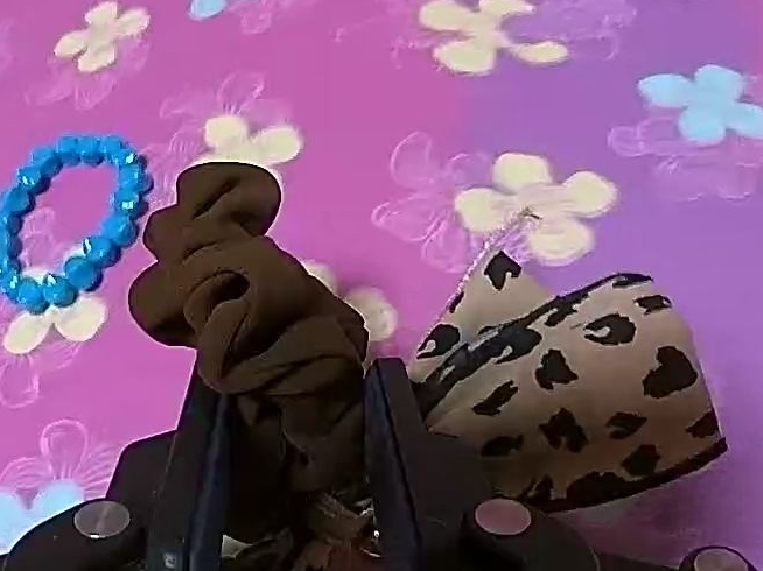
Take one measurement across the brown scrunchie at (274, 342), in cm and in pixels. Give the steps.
Real size ≈ 6.0 cm
Opposite edges: (183, 172), (322, 491)
Apparent size = √((322 − 183)² + (491 − 172)²) = 348 px
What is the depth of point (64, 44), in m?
0.29
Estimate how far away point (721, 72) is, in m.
0.21
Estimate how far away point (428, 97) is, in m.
0.23
